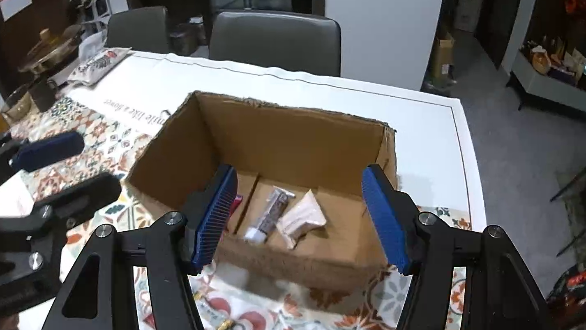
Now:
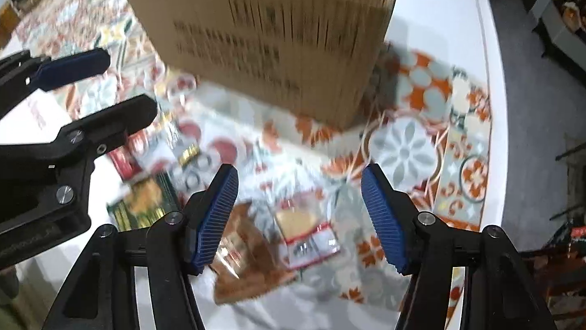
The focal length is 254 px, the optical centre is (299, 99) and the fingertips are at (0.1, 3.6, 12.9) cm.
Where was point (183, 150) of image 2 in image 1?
[220, 323]
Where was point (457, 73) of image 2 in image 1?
[441, 213]
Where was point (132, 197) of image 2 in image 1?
out of view
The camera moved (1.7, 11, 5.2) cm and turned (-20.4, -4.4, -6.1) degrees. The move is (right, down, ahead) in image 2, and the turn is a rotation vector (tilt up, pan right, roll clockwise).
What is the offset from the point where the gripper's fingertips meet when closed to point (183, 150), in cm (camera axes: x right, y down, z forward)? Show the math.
Match in image 1: (220, 323)
Lens distortion: too large to triangulate
Depth ≈ 22.5 cm
Right of the camera ≈ -11.3 cm
Down from the camera ≈ 4.9 cm
Offset = (right, down, depth) - fingertips = (-11.3, 4.9, 22.5) - (0.1, 3.6, 12.9) = (-11.4, 1.3, 9.6) cm
Between the fingers? no
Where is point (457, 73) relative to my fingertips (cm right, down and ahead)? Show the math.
Match in image 1: (441, 213)
Lens distortion: too large to triangulate
Depth ≈ 28.3 cm
Right of the camera ≈ 20.6 cm
Down from the camera ≈ -3.5 cm
Offset = (right, down, depth) - fingertips = (20.6, -3.5, 28.3) - (0.1, 3.6, 12.9) = (20.5, -7.1, 15.4) cm
Between the fingers? no
